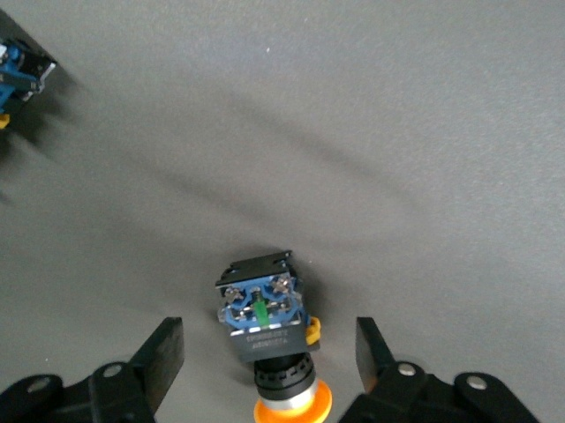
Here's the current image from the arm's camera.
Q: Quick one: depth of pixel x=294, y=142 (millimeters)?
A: Estimated at 157 mm.
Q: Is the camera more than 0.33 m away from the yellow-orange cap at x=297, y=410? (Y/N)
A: N
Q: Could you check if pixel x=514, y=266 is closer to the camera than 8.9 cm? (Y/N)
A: N
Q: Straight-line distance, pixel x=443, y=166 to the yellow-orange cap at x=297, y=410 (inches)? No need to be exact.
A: About 5 in.
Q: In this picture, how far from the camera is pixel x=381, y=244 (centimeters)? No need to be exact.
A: I'd say 17 cm.
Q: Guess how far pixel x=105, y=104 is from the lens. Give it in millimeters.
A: 158 mm from the camera.
